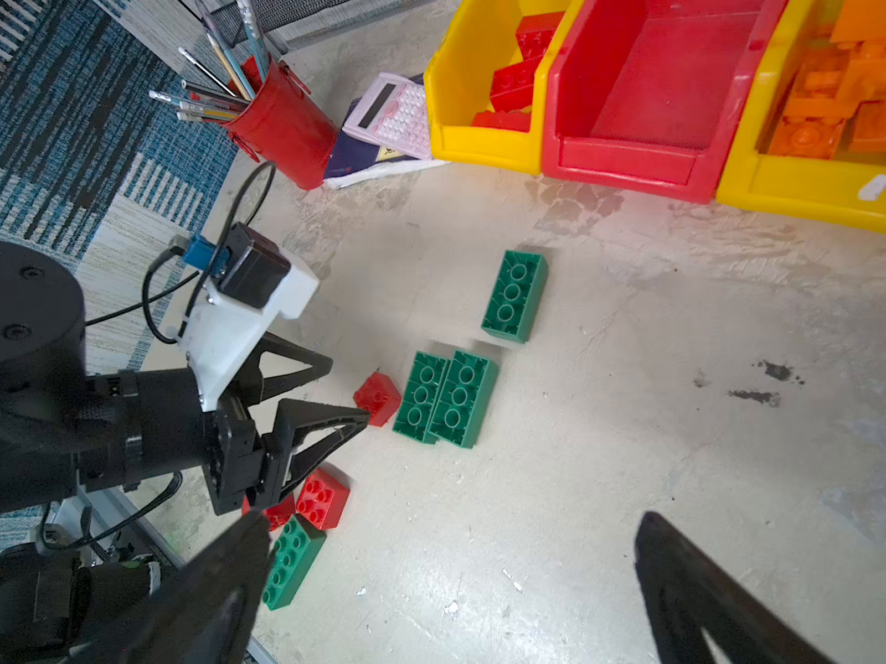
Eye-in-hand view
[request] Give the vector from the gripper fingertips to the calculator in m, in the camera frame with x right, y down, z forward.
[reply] (-0.069, -0.272, 0.327)
